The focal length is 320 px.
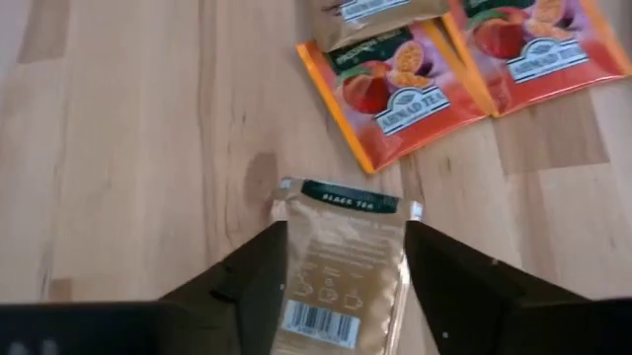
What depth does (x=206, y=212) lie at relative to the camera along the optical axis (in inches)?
6.06

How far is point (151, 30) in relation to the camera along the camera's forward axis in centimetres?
18.2

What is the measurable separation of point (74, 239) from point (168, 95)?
0.087 m

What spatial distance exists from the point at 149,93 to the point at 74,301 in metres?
0.113

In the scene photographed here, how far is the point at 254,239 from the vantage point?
0.089 meters

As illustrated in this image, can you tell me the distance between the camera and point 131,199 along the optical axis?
160 millimetres

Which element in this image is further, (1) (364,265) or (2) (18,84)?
(2) (18,84)

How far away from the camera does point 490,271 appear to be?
6.8cm

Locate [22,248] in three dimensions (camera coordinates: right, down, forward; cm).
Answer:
(-15.4, 3.7, 16.2)

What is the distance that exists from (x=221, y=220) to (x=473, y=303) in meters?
0.117

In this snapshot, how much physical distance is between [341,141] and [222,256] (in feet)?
0.254

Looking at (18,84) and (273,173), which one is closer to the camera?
(273,173)

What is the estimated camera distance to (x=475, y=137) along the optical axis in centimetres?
14.5

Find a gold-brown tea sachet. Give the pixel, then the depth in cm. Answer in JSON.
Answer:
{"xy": [340, 271], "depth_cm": 14.0}

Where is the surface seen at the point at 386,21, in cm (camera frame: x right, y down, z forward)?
(3.2, -7.7, 15.7)

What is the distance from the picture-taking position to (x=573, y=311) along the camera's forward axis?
44 millimetres

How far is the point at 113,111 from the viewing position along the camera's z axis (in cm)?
17.4
